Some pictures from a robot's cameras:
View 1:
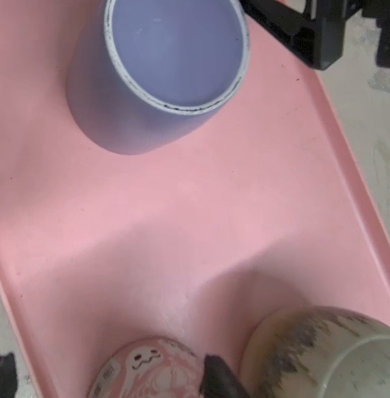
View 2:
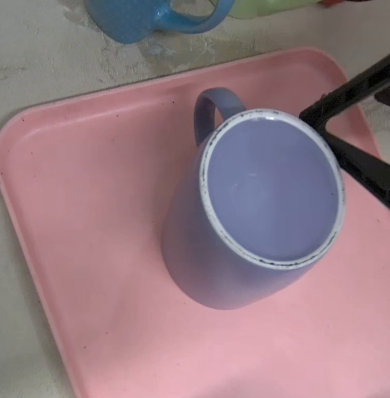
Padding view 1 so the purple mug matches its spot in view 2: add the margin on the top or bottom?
top
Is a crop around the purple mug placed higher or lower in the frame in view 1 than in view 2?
higher
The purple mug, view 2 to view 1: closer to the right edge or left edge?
left edge
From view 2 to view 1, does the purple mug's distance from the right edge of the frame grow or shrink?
grow
